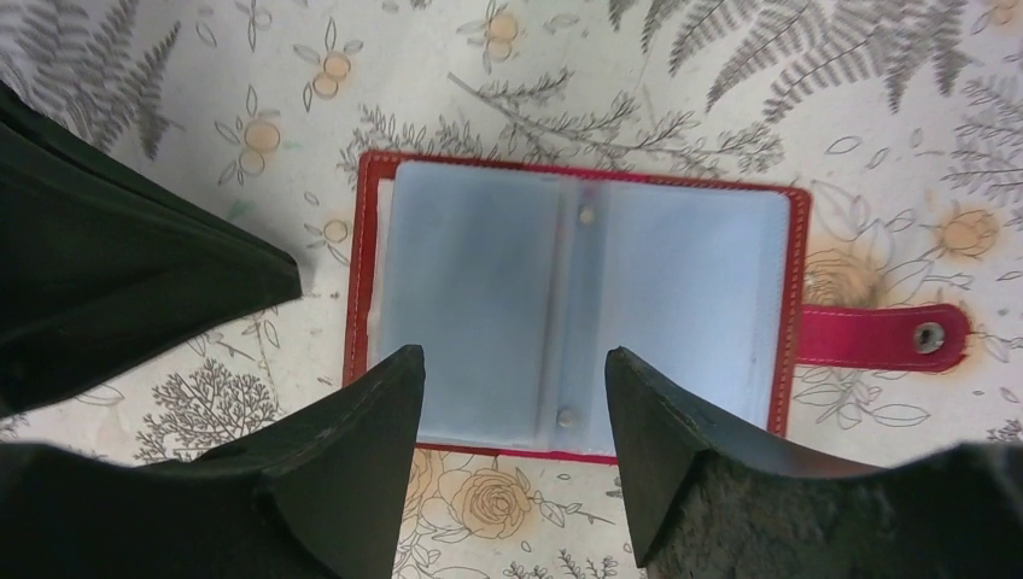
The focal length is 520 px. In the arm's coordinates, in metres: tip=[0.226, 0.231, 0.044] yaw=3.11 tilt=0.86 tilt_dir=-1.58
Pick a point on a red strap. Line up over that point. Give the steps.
Red strap: pixel (851, 338)
Where the gripper would land: (516, 347)
Gap right in the image ≈ 0.119 m
Gap up in the image ≈ 0.002 m
Image right, in the arm's axes = (cos(yaw), sin(yaw)) = (cos(3.11), sin(3.11)) = (-1.000, 0.032)
Image up, in the arm's axes = (-sin(yaw), cos(yaw)) = (-0.032, -1.000)
Move = gap right × image right + gap up × image up = 0.119 × (-1.000, 0.032) + 0.002 × (-0.032, -1.000) = (-0.119, 0.002) m
Target = tip + move = (0.226, 0.231) + (-0.119, 0.002) = (0.107, 0.233) m
Length of the move = √((-0.119)² + 0.002²) = 0.119 m
Lined up to begin with (within 0.02 m)? 0.119 ≥ 0.02, so no
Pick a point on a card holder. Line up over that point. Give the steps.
Card holder: pixel (544, 268)
Where the gripper would land: (516, 347)
Gap right in the image ≈ 0.010 m
Gap up in the image ≈ 0.027 m
Image right, in the arm's axes = (cos(yaw), sin(yaw)) = (cos(3.11), sin(3.11)) = (-1.000, 0.032)
Image up, in the arm's axes = (-sin(yaw), cos(yaw)) = (-0.032, -1.000)
Move = gap right × image right + gap up × image up = 0.010 × (-1.000, 0.032) + 0.027 × (-0.032, -1.000) = (-0.011, -0.027) m
Target = tip + move = (0.226, 0.231) + (-0.011, -0.027) = (0.215, 0.204) m
Length of the move = √((-0.011)² + (-0.027)²) = 0.029 m
Lined up to begin with (within 0.02 m)? 0.029 ≥ 0.02, so no
